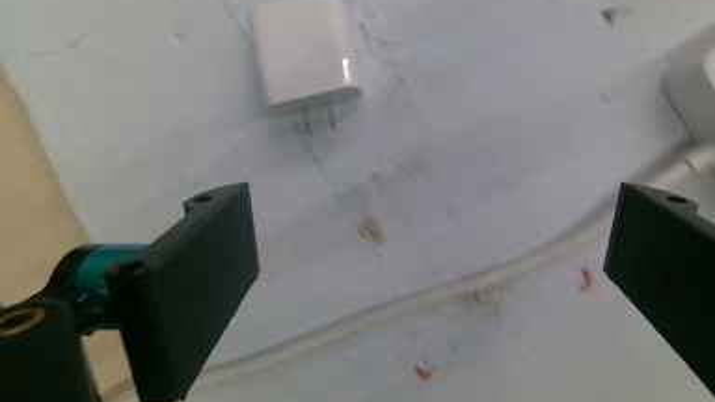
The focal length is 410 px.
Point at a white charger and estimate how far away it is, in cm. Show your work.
Pixel: (300, 25)
Edges: (262, 73), (353, 54)
Apparent span = sqrt((353 - 262)**2 + (73 - 54)**2) = 93 px
True span ~ 4.4 cm
Distance = focal length * true span / apparent span = 410 * 4.4 / 93 = 19.4 cm
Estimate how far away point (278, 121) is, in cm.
22.0
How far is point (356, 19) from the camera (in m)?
0.217
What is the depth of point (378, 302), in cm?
21.5
